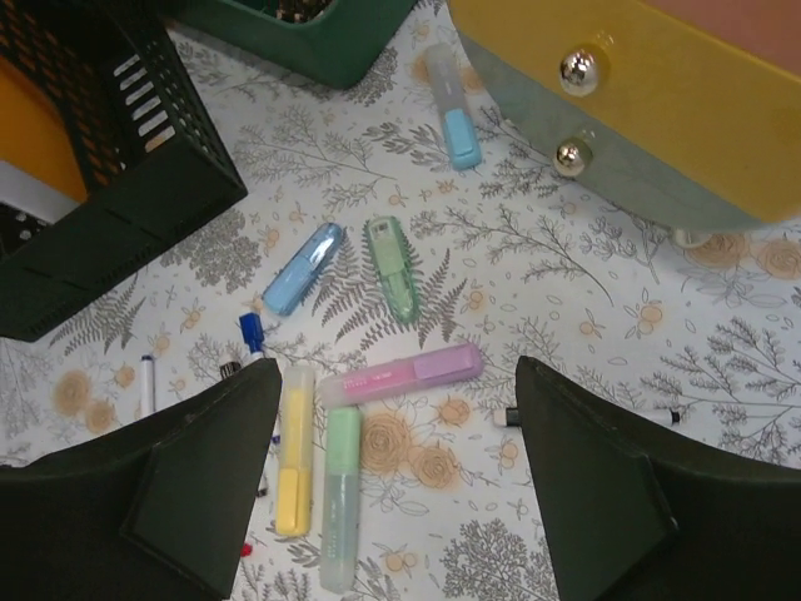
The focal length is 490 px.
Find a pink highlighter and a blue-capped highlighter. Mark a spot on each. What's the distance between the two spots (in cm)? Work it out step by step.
Pink highlighter: at (446, 366), depth ≈ 33.0 cm
Blue-capped highlighter: at (282, 297), depth ≈ 38.5 cm
Difference across the image ≈ 13.2 cm
Depth difference = 38.5 - 33.0 = 5.5 cm
Total distance = √(difference across the image² + depth difference²) = √(13.2² + 5.5²) = 14.3 cm
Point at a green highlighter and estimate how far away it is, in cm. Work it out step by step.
Location: (382, 231)
Edge pixels: (380, 217), (409, 323)
Size in the image = √((409 - 380)² + (323 - 217)²) = 110 px
Physical size ≈ 8.6 cm
Depth = focal length · physical size / size in the image = 490 · 8.6 / 110 = 38.3 cm
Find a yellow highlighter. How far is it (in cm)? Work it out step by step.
Location: (293, 507)
Edge pixels: (292, 535), (299, 366)
Size in the image = √((299 - 292)² + (535 - 366)²) = 169 px
Physical size ≈ 11.6 cm
Depth = focal length · physical size / size in the image = 490 · 11.6 / 169 = 33.6 cm
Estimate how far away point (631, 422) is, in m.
0.092
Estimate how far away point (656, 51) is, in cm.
20.0
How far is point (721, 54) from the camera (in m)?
0.180
